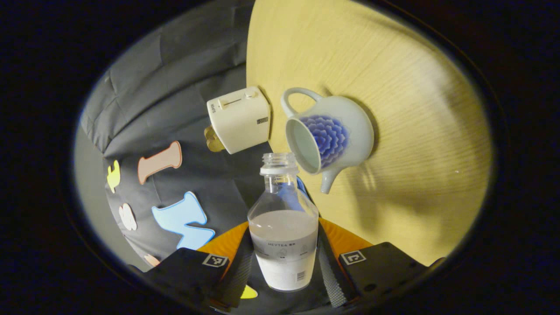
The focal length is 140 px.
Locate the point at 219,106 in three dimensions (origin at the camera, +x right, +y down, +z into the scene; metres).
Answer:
(-0.166, -0.163, 0.328)

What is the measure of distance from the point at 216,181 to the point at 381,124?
0.587m

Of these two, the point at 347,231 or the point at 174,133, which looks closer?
the point at 347,231

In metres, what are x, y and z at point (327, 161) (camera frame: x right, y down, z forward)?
(0.039, 0.002, 0.110)

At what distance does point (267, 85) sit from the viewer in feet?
1.022

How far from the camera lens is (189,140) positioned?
0.568 m

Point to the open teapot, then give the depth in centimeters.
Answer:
(328,136), 10.4 centimeters

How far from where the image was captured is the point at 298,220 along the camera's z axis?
95 millimetres

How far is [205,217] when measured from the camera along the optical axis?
1.577 ft

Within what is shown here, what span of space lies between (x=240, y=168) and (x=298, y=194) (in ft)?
1.632

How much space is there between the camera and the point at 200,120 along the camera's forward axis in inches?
23.41

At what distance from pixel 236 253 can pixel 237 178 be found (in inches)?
19.98

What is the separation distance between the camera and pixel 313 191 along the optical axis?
0.367m

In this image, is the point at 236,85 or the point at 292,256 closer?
the point at 292,256

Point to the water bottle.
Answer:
(283, 227)

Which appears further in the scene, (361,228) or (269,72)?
(269,72)

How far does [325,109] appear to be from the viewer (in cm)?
11.7

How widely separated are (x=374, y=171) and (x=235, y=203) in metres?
0.522

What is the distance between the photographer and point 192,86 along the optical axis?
38.5cm
